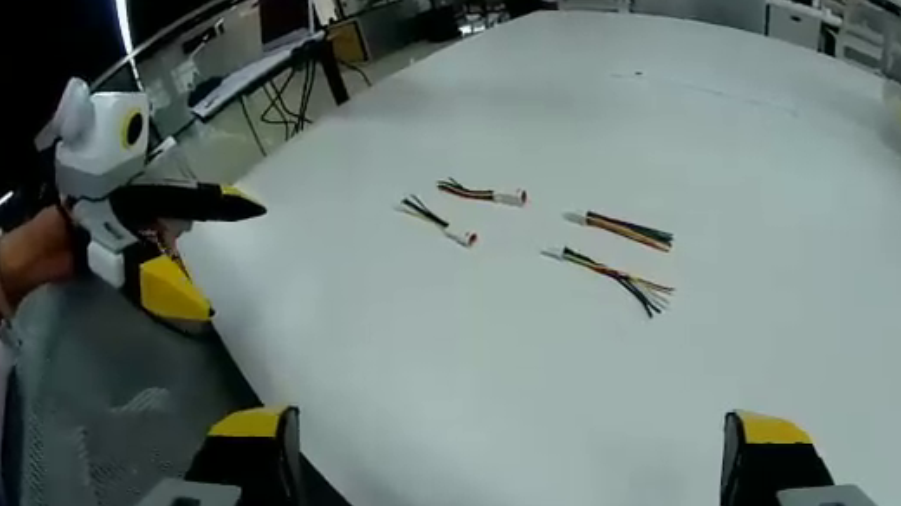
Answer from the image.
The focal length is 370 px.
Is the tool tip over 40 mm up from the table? Yes.
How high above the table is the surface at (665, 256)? It's 0 mm up.
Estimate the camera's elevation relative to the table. The camera is at 186 mm.
